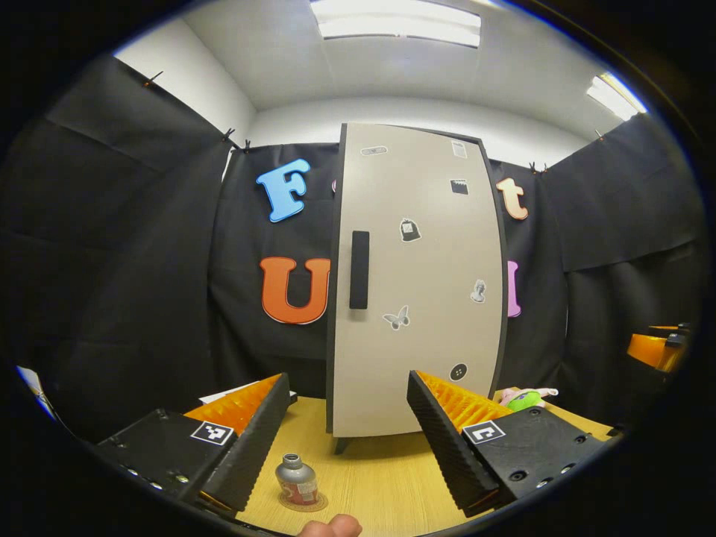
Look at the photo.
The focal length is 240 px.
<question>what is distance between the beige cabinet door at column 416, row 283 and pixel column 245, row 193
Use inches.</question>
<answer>About 37.8 inches.</answer>
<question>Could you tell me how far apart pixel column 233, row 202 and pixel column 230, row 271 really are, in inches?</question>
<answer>14.8 inches</answer>
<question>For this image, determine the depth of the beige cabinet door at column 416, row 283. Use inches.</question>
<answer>About 17.8 inches from the camera.</answer>
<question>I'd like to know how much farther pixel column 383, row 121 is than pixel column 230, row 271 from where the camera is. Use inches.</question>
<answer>Depth difference is 21.5 inches.</answer>
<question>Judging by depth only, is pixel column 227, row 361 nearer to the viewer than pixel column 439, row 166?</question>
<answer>no</answer>
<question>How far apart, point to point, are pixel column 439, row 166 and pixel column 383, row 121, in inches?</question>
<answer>It's about 53.3 inches.</answer>
